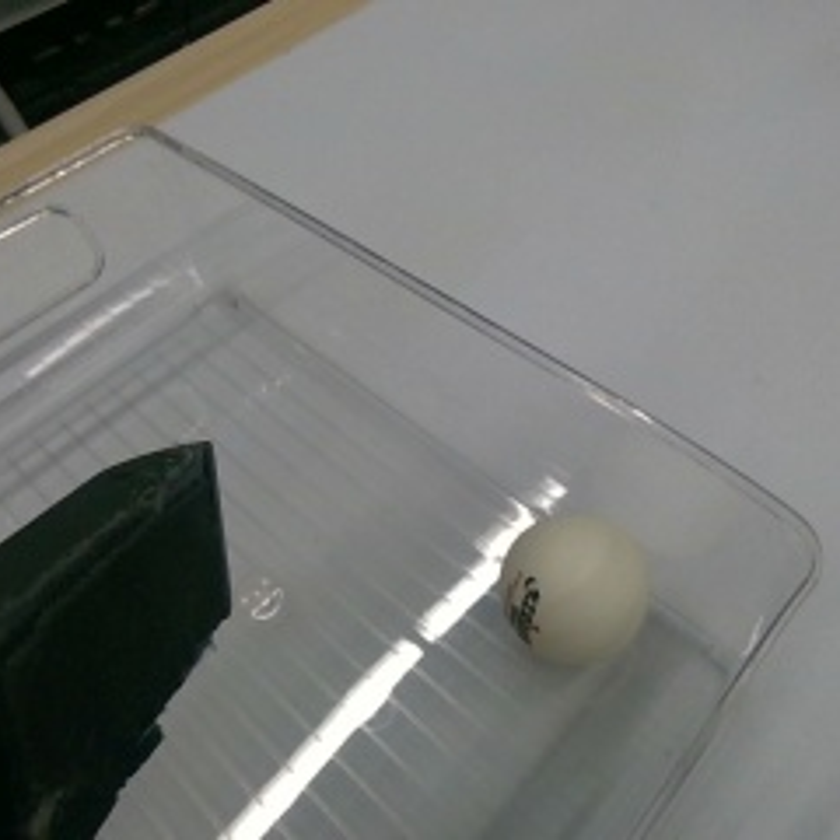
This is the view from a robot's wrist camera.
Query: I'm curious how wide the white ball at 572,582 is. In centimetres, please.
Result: Approx. 3.8 cm
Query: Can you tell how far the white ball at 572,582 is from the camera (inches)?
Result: Approx. 7.5 in
